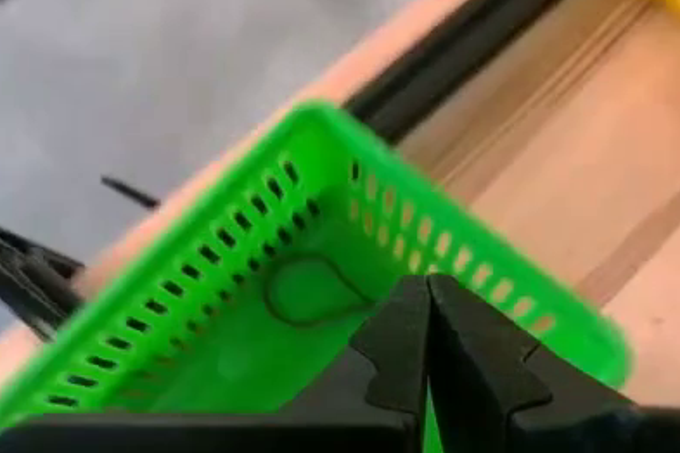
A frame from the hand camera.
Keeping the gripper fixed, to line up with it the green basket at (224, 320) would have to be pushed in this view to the right.
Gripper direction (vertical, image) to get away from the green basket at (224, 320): up.
